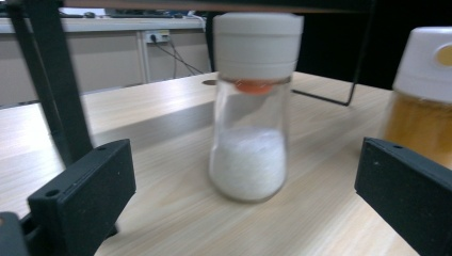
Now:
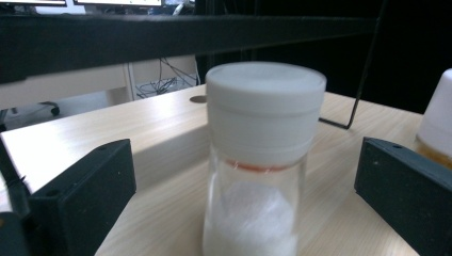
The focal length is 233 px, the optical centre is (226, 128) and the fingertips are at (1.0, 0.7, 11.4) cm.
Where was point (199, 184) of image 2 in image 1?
[208, 139]
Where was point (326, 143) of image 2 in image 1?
[325, 115]
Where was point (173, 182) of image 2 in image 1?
[185, 137]
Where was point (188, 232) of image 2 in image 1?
[198, 167]
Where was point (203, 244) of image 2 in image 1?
[210, 171]
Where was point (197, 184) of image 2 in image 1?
[206, 139]
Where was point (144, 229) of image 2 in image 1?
[160, 166]
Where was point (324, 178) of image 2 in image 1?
[320, 138]
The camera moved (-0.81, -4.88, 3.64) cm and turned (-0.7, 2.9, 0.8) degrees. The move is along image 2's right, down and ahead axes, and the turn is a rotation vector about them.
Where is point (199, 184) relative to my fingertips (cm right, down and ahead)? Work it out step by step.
Same point in image 1: (208, 139)
Lens distortion: small
Without the rotation = (208, 139) rotated by (0.7, -2.9, -0.8) degrees = (196, 137)
Disparity in y = 137 - 184 = -47 px
Pixels from centre = 137 - 128 = 9 px
Depth = (focal length * move down - pixels from centre * move ahead) / disparity = (233 * (-4.88) - 9 * 3.64) / (-47) = (-1137.04 - 32.76) / (-47) = -1169.8 / (-47) = 24.9 cm
Right of the camera = (x - centre x) * depth / focal length = (199 - 226) * 24.9 / 233 = -2.9 cm
Down from the camera = (y - centre y) * depth / focal length = (184 - 128) * 24.9 / 233 = 6.0 cm
Offset = (right, down, depth) - fingertips = (-2.9, 6.0, 24.9) - (1.0, 0.7, 11.4) = (-3.9, 5.3, 13.5) cm
If I closed now, would that point be between the fingertips? no
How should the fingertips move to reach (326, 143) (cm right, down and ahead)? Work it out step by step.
Same point in image 1: (325, 115)
Lens distortion: small
Without the rotation = (325, 115) rotated by (0.7, -2.9, -0.8) degrees = (311, 111)
Disparity in y = 111 - 143 = -32 px
Pixels from centre = 111 - 128 = -17 px
Depth = (focal length * move down - pixels from centre * move ahead) / disparity = (233 * (-4.88) - (-17) * 3.64) / (-32) = (-1137.04 - (-61.88)) / (-32) = -1075.16 / (-32) = 33.6 cm
Right of the camera: about 14.6 cm
Down from the camera: about 2.2 cm
Offset = (right, down, depth) - fingertips = (14.6, 2.2, 33.6) - (1.0, 0.7, 11.4) = (13.6, 1.5, 22.2) cm
If I closed now, would that point be between the fingertips? no
